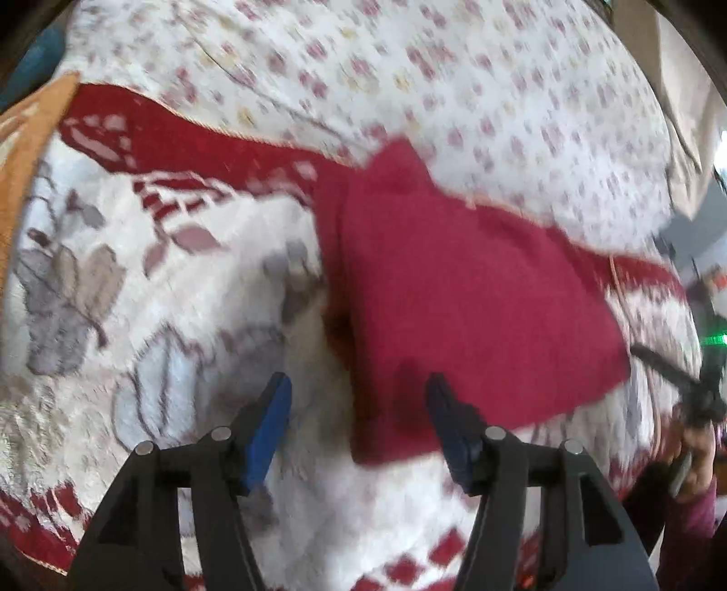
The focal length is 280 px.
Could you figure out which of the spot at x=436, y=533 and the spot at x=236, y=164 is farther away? the spot at x=236, y=164
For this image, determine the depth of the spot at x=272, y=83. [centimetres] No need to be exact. 26 cm
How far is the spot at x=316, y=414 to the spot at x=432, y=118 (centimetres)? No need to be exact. 37 cm
